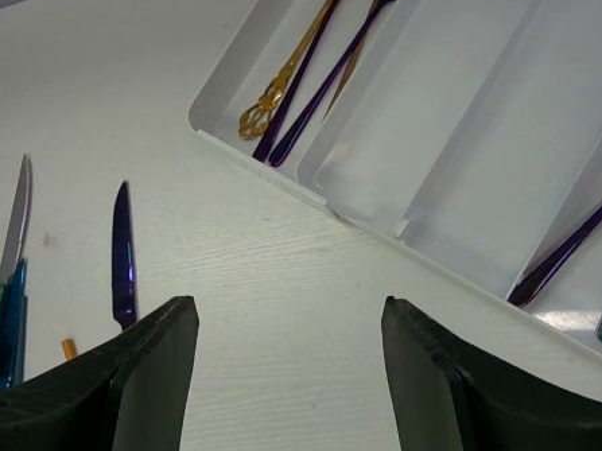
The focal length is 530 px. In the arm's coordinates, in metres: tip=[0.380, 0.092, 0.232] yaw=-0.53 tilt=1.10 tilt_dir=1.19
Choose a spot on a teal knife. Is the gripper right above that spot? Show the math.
Teal knife: at (19, 216)
Going straight down, the gripper lands at: (387, 336)
Gap right in the image ≈ -0.323 m
Gap up in the image ≈ 0.110 m
Image right, in the arm's axes = (cos(yaw), sin(yaw)) = (cos(-0.53), sin(-0.53)) = (0.863, -0.506)
Image up, in the arm's axes = (-sin(yaw), cos(yaw)) = (0.506, 0.863)
Move = gap right × image right + gap up × image up = -0.323 × (0.863, -0.506) + 0.110 × (0.506, 0.863) = (-0.223, 0.258) m
Goal = tip + move = (0.380, 0.092) + (-0.223, 0.258) = (0.157, 0.350) m
Length of the move = √((-0.223)² + 0.258²) = 0.341 m
Lined up (within 0.02 m)? 0.341 ≥ 0.02, so no
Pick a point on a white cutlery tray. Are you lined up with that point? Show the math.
White cutlery tray: at (538, 54)
Going straight down, the gripper lands at: (387, 336)
Gap right in the image ≈ 0.113 m
Gap up in the image ≈ 0.191 m
Image right, in the arm's axes = (cos(yaw), sin(yaw)) = (cos(-0.53), sin(-0.53)) = (0.863, -0.506)
Image up, in the arm's axes = (-sin(yaw), cos(yaw)) = (0.506, 0.863)
Move = gap right × image right + gap up × image up = 0.113 × (0.863, -0.506) + 0.191 × (0.506, 0.863) = (0.194, 0.108) m
Goal = tip + move = (0.380, 0.092) + (0.194, 0.108) = (0.574, 0.200) m
Length of the move = √(0.194² + 0.108²) = 0.222 m
Lined up (within 0.02 m)? 0.222 ≥ 0.02, so no
